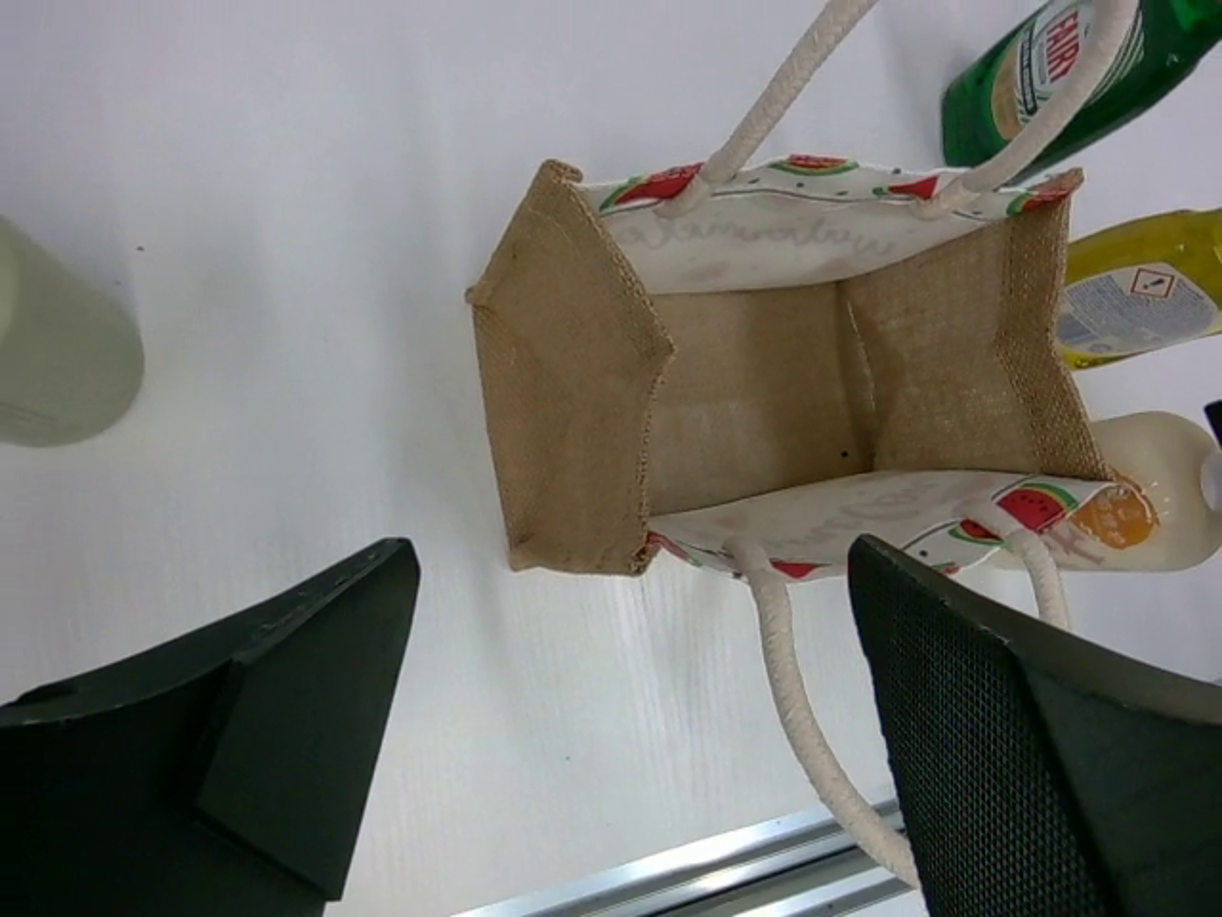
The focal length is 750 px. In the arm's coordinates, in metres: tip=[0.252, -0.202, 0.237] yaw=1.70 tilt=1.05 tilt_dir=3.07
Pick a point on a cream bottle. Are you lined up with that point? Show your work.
Cream bottle: at (1156, 520)
Where the gripper would land if it went straight down: (476, 562)
Offset right in the image ≈ 0.302 m
Offset up in the image ≈ 0.020 m
Image right, in the arm's axes = (cos(yaw), sin(yaw)) = (cos(1.70), sin(1.70)) = (-0.129, 0.992)
Image up, in the arm's axes = (-sin(yaw), cos(yaw)) = (-0.992, -0.129)
Move = offset right × image right + offset up × image up = 0.302 × (-0.129, 0.992) + 0.020 × (-0.992, -0.129) = (-0.059, 0.297) m
Goal = tip + move = (0.252, -0.202) + (-0.059, 0.297) = (0.193, 0.095) m
Distance to move = √((-0.059)² + 0.297²) = 0.303 m
Lined up (within 0.02 m)? 0.303 ≥ 0.02, so no
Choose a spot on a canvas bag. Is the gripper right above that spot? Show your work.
Canvas bag: at (608, 425)
Where the gripper would land if it went straight down: (476, 562)
Offset right in the image ≈ 0.028 m
Offset up in the image ≈ 0.048 m
Image right, in the arm's axes = (cos(yaw), sin(yaw)) = (cos(1.70), sin(1.70)) = (-0.129, 0.992)
Image up, in the arm's axes = (-sin(yaw), cos(yaw)) = (-0.992, -0.129)
Move = offset right × image right + offset up × image up = 0.028 × (-0.129, 0.992) + 0.048 × (-0.992, -0.129) = (-0.051, 0.022) m
Goal = tip + move = (0.252, -0.202) + (-0.051, 0.022) = (0.201, -0.180) m
Distance to move = √((-0.051)² + 0.022²) = 0.056 m
Lined up (within 0.02 m)? 0.056 ≥ 0.02, so no
